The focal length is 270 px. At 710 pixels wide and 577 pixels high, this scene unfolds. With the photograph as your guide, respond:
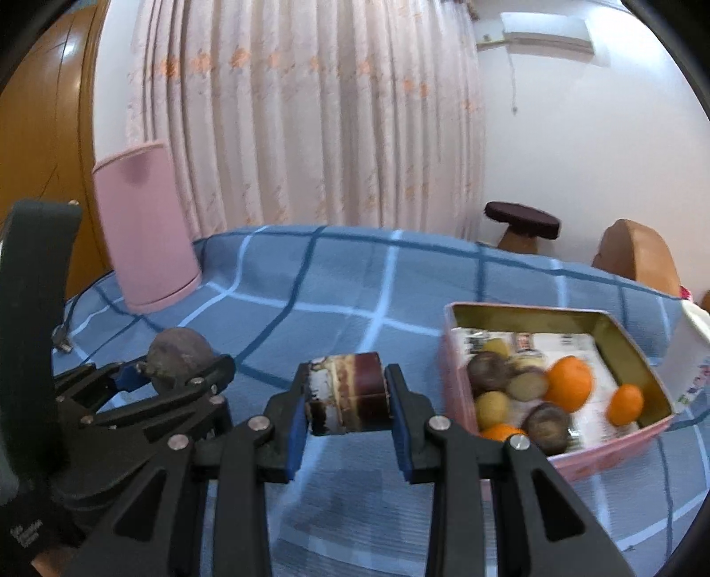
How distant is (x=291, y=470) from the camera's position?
6.4cm

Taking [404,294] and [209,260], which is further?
[209,260]

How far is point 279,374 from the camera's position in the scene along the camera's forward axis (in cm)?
22.0

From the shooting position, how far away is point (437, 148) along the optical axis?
63.57 inches

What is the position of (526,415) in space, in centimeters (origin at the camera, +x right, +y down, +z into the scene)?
(11.8, 7.3, 13.8)

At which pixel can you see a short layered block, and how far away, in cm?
(344, 391), 9.2 cm

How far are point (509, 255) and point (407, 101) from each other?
4.914ft

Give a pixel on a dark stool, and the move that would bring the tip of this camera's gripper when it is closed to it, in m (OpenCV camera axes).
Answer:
[522, 220], offset (1.208, -0.613, 1.399)

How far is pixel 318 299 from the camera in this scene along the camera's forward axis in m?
0.306

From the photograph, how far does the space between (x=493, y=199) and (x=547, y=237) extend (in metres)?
0.794

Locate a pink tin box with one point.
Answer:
[573, 462]

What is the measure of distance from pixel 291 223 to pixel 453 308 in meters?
1.094

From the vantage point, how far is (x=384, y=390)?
0.093m

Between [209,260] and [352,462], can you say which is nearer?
[352,462]

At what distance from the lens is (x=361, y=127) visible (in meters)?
1.111

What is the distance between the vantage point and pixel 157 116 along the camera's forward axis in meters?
0.572

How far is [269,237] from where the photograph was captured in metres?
0.367

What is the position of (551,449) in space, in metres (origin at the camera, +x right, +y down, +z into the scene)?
(0.125, 0.089, 0.113)

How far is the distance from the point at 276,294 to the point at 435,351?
0.650 feet

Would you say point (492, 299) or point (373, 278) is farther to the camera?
point (373, 278)
